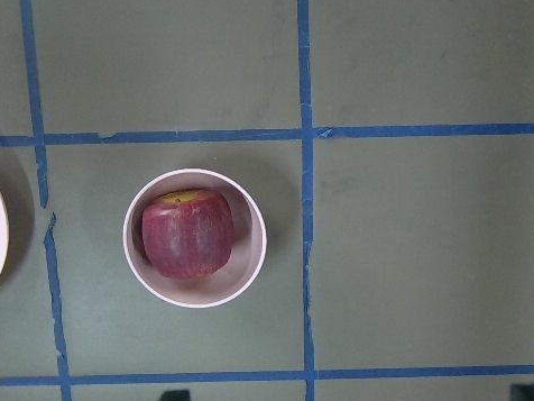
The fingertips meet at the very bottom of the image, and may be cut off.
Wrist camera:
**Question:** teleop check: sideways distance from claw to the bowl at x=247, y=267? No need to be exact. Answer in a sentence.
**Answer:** It comes to 69mm to the left.

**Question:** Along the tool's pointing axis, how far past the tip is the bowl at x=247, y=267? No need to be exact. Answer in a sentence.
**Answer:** It's 303mm.

